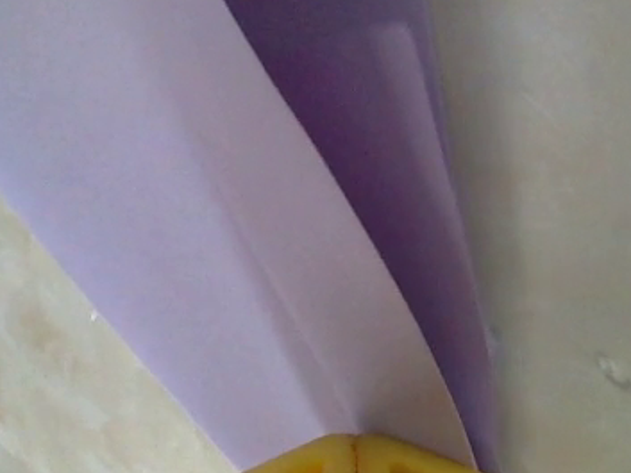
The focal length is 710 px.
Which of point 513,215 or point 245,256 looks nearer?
point 513,215

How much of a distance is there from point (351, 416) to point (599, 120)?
49 millimetres

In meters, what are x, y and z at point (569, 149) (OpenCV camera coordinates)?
(0.027, -0.009, 0.072)

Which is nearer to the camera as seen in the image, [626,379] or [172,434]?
[626,379]

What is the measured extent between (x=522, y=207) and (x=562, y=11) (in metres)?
0.021

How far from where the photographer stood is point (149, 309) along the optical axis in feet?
0.376

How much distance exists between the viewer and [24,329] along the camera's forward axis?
0.138 meters

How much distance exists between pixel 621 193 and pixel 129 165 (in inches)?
2.86

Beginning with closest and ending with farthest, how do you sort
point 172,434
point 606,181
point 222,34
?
point 606,181, point 222,34, point 172,434

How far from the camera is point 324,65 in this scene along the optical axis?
8.5cm

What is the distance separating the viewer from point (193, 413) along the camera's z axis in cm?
11.4

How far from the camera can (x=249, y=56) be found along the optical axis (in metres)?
0.092

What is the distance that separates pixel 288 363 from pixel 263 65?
4.0 centimetres

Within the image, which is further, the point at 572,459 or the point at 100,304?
the point at 100,304

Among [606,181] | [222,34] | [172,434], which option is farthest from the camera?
[172,434]

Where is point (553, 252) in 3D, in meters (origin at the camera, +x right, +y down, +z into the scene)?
(0.026, 0.002, 0.075)

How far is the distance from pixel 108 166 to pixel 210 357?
35 millimetres

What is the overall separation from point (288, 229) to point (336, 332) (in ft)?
0.049

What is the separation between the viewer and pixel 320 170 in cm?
8.9

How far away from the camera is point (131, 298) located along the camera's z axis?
11.7 centimetres

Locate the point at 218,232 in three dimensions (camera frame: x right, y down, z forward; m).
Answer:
(-0.014, -0.001, 0.101)

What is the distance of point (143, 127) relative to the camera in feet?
0.349

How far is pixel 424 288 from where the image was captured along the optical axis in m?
0.083
